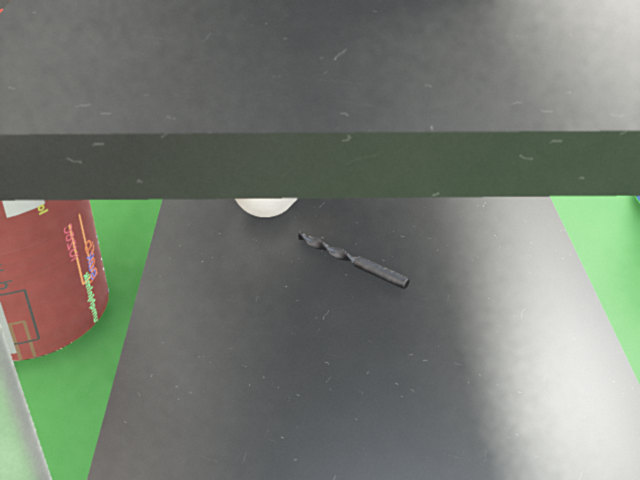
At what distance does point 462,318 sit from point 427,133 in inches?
7.26

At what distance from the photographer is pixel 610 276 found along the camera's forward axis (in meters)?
0.348

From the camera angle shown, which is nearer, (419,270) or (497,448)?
(497,448)

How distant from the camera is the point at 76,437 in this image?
27.4cm

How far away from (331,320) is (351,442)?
0.060m

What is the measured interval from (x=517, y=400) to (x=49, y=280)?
17.5 centimetres

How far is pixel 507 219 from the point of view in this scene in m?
0.361

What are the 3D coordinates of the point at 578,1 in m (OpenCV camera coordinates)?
(0.062, -0.057, 0.184)

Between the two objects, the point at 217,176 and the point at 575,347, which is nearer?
the point at 217,176

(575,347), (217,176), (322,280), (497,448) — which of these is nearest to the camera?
(217,176)

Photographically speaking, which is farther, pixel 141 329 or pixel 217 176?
pixel 141 329

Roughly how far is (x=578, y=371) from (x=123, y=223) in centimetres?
22.4

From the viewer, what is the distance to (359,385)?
10.86 inches

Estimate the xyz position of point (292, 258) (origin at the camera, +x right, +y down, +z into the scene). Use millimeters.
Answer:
(-12, 8, 336)

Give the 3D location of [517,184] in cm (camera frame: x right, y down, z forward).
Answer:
(3.6, -1.0, 13.8)

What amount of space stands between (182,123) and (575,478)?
181 mm

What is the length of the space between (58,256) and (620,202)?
0.278 m

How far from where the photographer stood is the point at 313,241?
1.117 ft

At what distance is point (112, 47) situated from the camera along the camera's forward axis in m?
0.161

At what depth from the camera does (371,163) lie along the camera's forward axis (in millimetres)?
135

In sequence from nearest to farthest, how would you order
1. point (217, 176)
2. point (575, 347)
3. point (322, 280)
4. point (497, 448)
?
point (217, 176) → point (497, 448) → point (575, 347) → point (322, 280)

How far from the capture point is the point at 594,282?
1.130 feet

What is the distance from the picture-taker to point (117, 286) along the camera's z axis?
0.341 m
